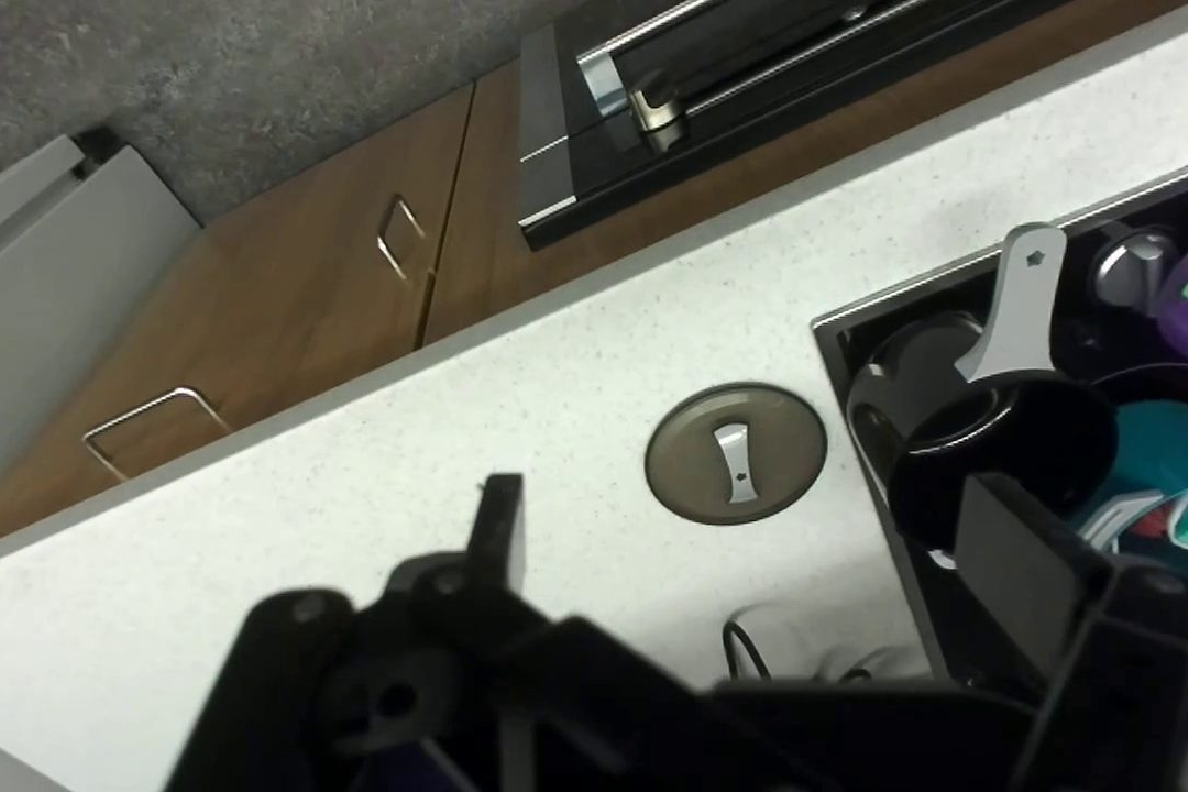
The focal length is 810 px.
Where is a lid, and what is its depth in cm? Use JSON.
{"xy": [738, 447], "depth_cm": 48.2}
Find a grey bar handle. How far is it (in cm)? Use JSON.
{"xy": [180, 392], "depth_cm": 59.3}
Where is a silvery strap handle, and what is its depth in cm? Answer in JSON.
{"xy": [1012, 348], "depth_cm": 36.4}
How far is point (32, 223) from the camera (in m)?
1.004
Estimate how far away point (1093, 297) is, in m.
0.420
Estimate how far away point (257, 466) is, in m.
0.491
